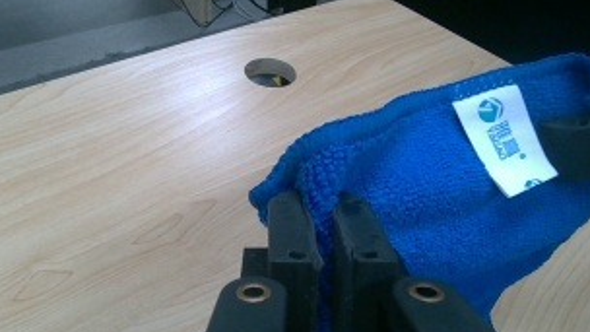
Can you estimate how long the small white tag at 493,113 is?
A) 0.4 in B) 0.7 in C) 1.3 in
C)
